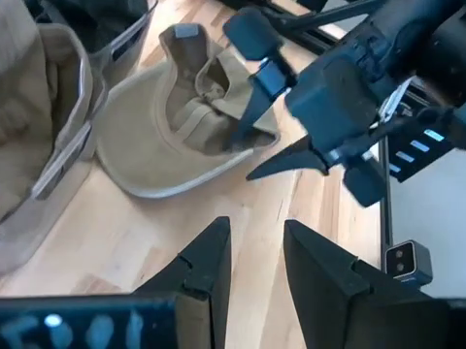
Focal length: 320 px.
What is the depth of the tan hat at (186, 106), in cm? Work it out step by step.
Physical size ~ 22.8 cm
Edges: (100, 159), (246, 70)
Apparent size = sqrt((246 - 100)**2 + (159 - 70)**2) = 171 px
Depth = focal length * physical size / apparent size = 320 * 22.8 / 171 = 42.7 cm
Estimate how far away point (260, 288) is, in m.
0.36
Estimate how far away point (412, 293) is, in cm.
6.1
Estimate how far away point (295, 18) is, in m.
0.62
